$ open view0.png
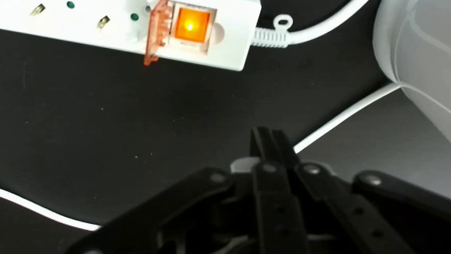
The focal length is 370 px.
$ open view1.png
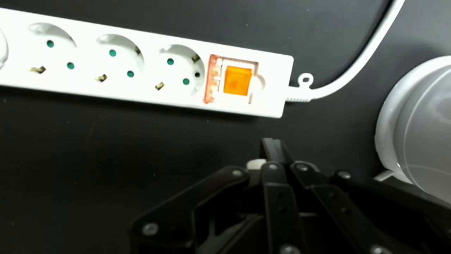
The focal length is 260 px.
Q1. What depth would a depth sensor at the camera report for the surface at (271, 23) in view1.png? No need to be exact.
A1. 0.22 m

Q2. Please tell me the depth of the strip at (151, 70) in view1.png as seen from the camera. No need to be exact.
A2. 0.20 m

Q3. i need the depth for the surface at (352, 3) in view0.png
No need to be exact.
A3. 0.26 m

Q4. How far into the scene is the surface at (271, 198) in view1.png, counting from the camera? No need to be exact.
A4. 0.10 m

